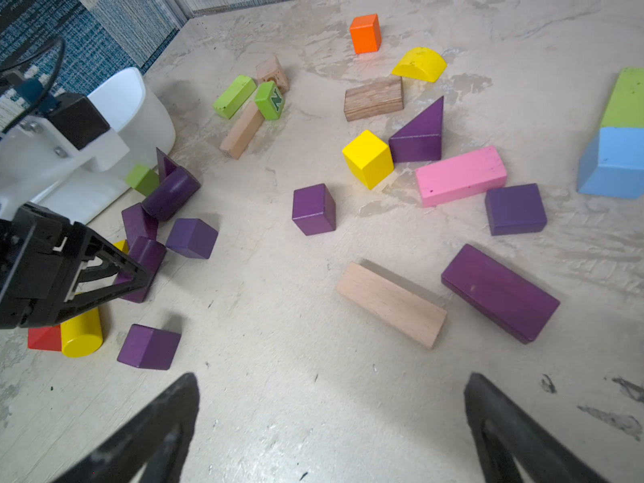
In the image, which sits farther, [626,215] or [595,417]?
[626,215]

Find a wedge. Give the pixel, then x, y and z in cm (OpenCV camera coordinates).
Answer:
[419, 134], at (7.9, -8.1, 21.6)

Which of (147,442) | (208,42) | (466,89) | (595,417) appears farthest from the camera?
(208,42)

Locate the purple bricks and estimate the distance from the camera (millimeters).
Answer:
[314,209], 223 millimeters

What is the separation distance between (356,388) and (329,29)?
42.8 cm

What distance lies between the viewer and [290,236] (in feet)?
0.853

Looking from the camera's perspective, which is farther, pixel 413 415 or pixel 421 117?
pixel 421 117

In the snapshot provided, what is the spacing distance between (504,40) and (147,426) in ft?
1.239

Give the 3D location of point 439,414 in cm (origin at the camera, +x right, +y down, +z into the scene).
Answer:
(7.2, 9.8, 16.3)

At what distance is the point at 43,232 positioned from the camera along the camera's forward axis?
178 millimetres

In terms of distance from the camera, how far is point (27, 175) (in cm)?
19.8

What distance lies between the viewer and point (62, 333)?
277mm

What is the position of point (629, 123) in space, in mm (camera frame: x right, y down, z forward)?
(209, -75, 174)

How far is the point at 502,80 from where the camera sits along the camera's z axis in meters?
0.243

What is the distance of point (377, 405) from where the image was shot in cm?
17.7

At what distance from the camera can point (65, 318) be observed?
19.9 cm

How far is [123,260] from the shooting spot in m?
0.240

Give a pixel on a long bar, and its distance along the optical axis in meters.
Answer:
(498,292), 0.164 meters

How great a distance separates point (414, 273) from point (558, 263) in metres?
0.091

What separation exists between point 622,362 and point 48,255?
347mm
